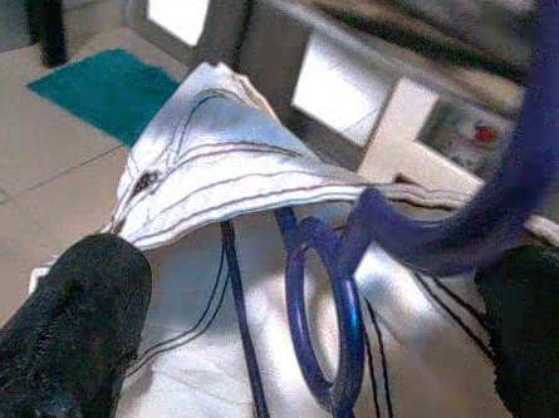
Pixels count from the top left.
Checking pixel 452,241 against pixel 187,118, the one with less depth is pixel 452,241.
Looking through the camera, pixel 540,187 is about 60 mm away.
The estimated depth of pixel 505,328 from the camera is 86 mm.
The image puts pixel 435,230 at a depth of 79 mm.
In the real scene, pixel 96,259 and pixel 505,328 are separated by 71 mm, point to point.
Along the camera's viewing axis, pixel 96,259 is 85 mm out.
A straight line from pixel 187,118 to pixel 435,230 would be 127 mm long.
